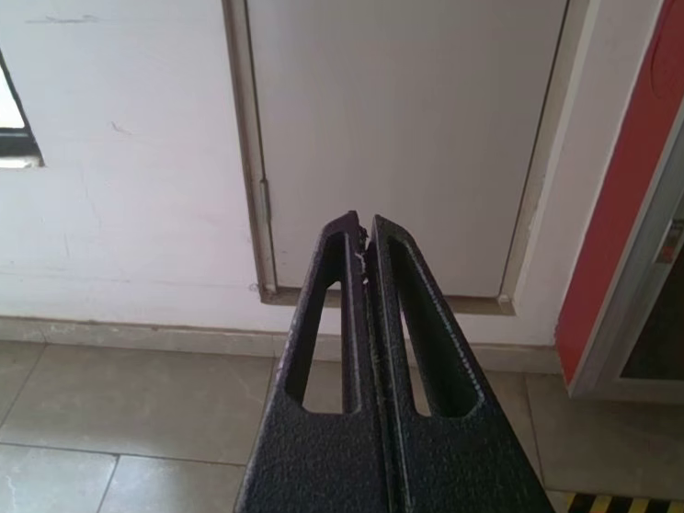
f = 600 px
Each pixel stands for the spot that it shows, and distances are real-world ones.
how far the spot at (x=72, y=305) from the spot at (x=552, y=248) It's about 107.8 centimetres.
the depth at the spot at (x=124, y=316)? It's 139.1 centimetres away.
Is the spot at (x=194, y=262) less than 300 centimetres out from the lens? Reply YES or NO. YES
